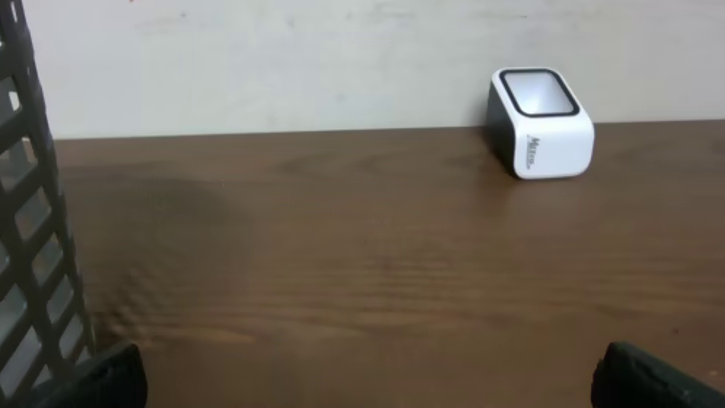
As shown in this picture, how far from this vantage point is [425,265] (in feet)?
1.23

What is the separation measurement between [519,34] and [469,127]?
0.12 meters

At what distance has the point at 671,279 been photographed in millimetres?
368

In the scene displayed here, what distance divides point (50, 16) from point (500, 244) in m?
0.52

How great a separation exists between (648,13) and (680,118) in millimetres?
160

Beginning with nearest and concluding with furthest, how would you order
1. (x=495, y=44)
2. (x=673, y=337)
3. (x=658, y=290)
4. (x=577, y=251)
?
1. (x=673, y=337)
2. (x=658, y=290)
3. (x=577, y=251)
4. (x=495, y=44)

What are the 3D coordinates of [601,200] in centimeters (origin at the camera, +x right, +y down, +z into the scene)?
(23.9, -0.4, 46.7)

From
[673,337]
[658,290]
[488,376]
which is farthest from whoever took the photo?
[658,290]

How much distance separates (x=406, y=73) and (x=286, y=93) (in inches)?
5.77

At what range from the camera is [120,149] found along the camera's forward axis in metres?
0.55

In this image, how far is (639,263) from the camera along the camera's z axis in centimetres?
38.3

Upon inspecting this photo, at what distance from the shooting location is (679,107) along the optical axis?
24.16 inches

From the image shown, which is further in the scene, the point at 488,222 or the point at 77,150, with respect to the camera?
the point at 77,150

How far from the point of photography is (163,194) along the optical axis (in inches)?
18.29

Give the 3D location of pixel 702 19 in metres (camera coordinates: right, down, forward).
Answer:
(0.408, -0.221, 0.557)

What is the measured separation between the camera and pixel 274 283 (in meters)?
0.36

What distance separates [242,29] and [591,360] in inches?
18.31

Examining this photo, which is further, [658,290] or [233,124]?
[233,124]

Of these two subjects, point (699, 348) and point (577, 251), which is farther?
point (577, 251)

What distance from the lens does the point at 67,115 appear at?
0.56m

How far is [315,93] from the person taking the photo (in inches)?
22.42

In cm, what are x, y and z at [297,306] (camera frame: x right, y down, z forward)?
(-4.6, 7.3, 33.7)

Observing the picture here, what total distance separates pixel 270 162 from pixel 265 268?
18.1cm
